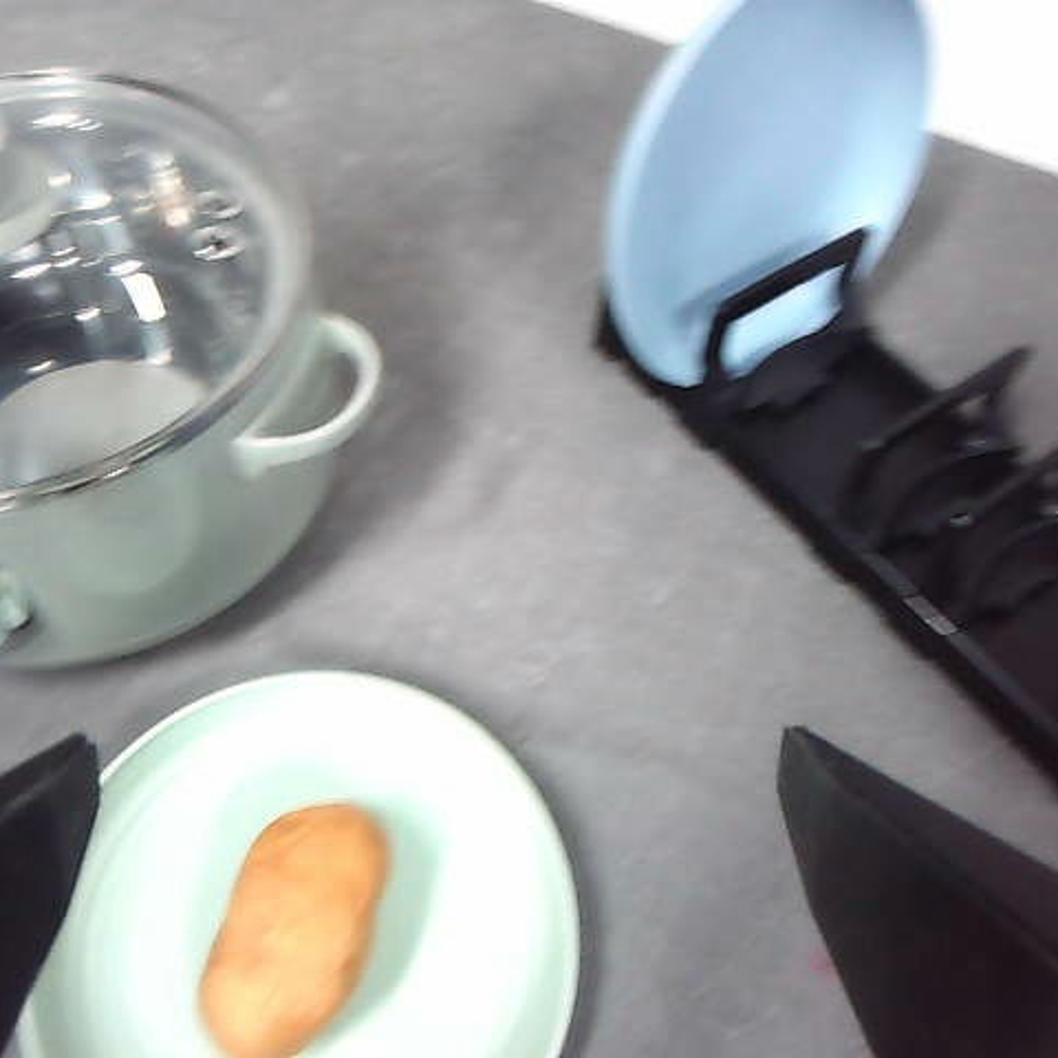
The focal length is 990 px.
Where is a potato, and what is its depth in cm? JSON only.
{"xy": [296, 931], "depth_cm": 33.6}
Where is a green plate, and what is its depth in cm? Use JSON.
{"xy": [472, 968], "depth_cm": 37.7}
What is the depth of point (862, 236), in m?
0.501
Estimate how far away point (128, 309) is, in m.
0.500
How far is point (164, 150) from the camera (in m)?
0.443
